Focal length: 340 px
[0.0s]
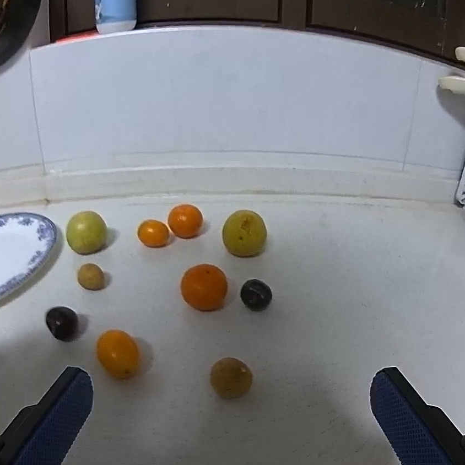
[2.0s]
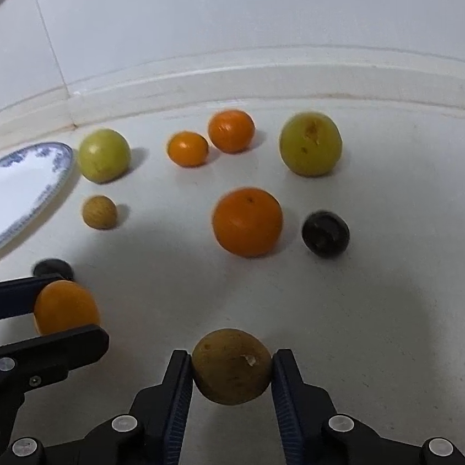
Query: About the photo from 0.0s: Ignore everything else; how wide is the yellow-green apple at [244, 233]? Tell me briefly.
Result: Probably around 4.7 cm.
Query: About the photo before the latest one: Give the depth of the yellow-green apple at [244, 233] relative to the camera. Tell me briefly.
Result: Estimated at 34.2 cm.
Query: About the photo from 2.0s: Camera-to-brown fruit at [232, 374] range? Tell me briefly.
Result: Around 10.5 cm.
